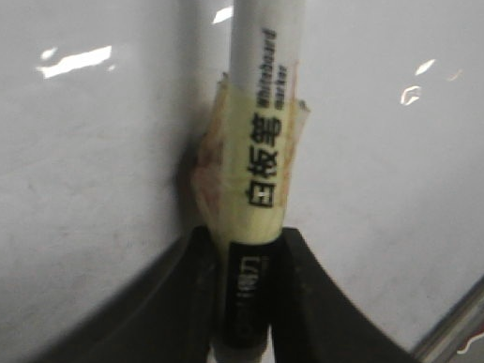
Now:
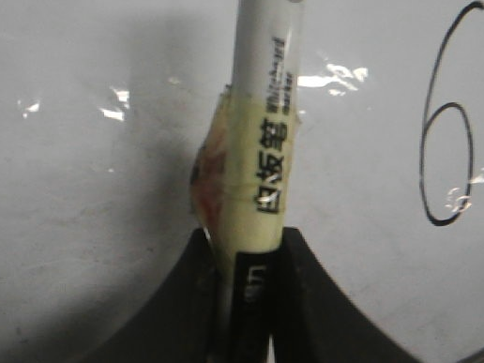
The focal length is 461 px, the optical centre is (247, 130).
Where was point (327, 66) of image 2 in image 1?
hidden
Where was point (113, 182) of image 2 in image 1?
[26, 286]
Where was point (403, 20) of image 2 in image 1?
out of view
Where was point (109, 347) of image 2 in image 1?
on the gripper
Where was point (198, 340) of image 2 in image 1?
on the gripper
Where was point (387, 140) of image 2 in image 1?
[349, 121]
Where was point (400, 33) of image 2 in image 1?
out of view
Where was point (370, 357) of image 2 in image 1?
on the gripper
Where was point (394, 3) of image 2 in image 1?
out of view
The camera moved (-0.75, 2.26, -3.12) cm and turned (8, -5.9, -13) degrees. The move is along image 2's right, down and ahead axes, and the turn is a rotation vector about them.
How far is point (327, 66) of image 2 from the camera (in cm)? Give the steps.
Match in image 1: hidden, so can't triangulate
Depth ≈ 15.7 cm
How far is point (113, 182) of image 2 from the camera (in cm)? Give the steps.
Match in image 1: (26, 286)
Lens distortion: small
Without the rotation = (26, 286) rotated by (-8, 5.9, 13) degrees = (36, 302)
Disparity in y = 302 − 182 = 120 px
Pixels from centre = 302 − 130 = 172 px
Depth = (focal length × move down − pixels from centre × move ahead) ÷ disparity = (461 × 2.26 − 172 × (-3.12)) ÷ 120 = (1041.86 − (-536.64)) ÷ 120 = 1578.5 ÷ 120 = 13.2 cm
